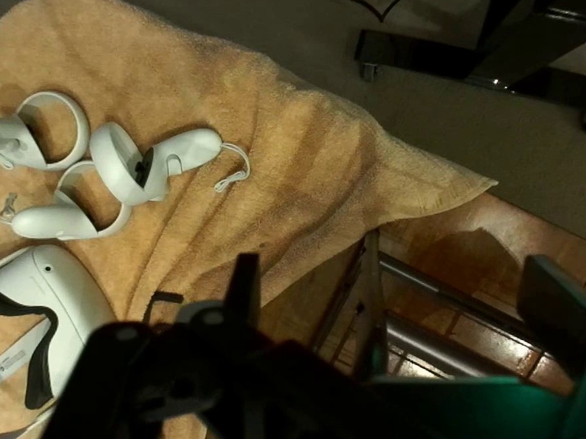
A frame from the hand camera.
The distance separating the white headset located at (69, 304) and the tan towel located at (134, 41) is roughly 0.31 m.
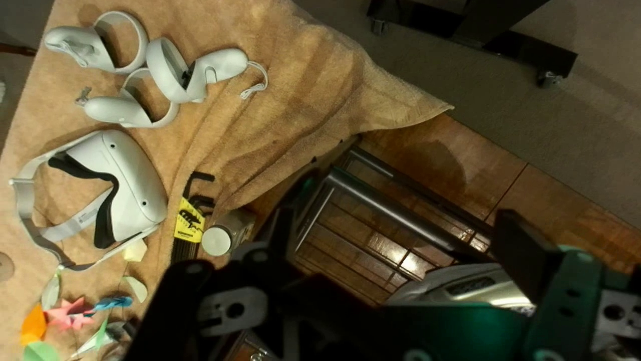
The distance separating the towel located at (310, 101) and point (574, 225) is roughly 0.43 m.
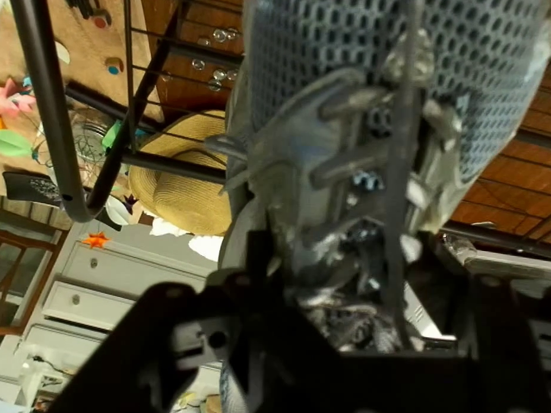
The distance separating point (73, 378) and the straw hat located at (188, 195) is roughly 0.71 m.
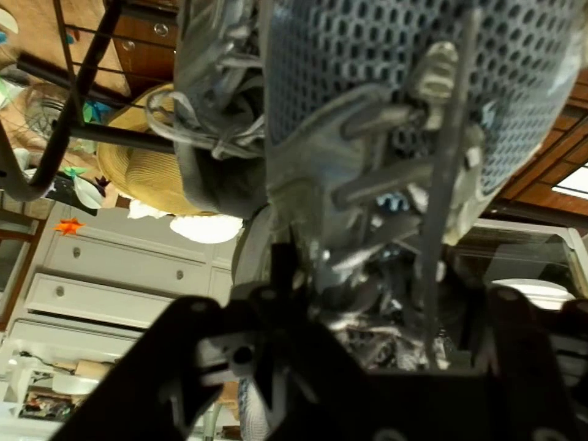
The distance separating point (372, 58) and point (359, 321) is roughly 0.08 m.
